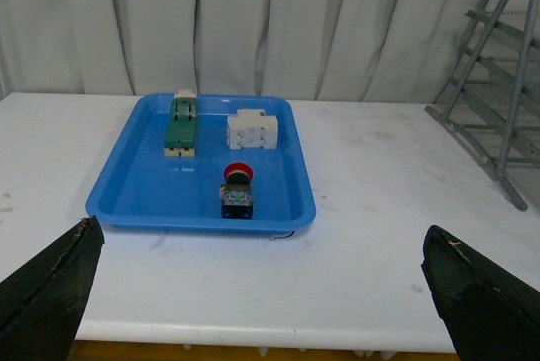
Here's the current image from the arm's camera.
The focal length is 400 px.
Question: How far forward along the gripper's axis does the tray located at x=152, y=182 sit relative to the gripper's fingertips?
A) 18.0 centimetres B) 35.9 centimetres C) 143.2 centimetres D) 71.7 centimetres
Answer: B) 35.9 centimetres

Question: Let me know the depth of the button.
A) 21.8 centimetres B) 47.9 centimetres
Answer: B) 47.9 centimetres

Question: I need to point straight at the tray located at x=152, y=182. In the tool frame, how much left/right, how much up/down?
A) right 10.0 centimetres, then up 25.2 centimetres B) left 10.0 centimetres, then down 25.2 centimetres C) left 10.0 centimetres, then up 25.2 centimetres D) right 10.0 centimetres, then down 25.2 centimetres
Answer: B) left 10.0 centimetres, then down 25.2 centimetres

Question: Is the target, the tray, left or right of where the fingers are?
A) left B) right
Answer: A) left

